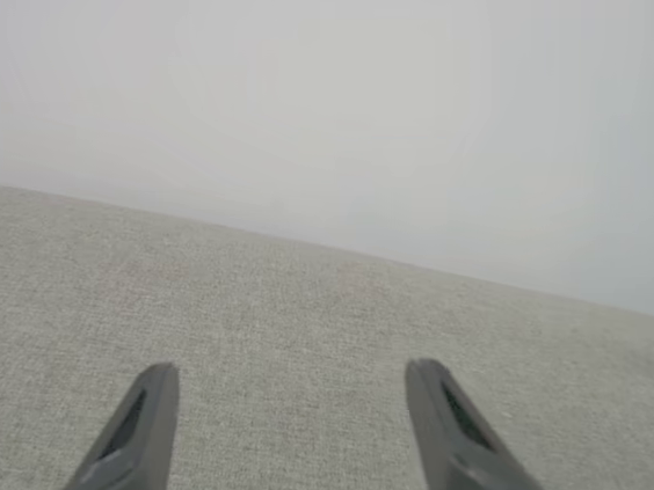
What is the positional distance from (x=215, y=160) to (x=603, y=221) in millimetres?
399

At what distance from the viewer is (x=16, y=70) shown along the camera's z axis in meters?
0.50

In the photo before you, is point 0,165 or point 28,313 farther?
point 0,165

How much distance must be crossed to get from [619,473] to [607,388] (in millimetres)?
68

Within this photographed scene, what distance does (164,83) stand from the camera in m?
0.51

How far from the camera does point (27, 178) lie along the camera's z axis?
544 mm

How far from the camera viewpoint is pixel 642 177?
588mm

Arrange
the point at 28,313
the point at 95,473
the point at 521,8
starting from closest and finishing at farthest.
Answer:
the point at 95,473 → the point at 28,313 → the point at 521,8

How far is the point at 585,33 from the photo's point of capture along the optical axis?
0.51 meters

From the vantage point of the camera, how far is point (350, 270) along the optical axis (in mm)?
379

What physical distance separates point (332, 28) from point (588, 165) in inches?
11.09

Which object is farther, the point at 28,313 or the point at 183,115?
the point at 183,115

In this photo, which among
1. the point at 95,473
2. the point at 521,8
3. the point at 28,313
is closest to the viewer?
the point at 95,473

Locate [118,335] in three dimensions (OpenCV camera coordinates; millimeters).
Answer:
(-98, 42, 263)

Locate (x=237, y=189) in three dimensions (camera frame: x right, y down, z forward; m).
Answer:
(-0.089, -0.056, 0.565)

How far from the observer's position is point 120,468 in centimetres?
7.6

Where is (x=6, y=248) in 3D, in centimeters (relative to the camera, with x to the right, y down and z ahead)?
(-18.2, 0.1, 31.6)

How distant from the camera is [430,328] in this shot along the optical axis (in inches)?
13.02

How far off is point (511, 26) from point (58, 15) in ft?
1.25

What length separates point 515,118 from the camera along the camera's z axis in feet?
1.80

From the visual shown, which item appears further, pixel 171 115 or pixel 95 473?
pixel 171 115

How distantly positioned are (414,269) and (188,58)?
0.27 metres

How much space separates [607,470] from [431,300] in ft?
0.47
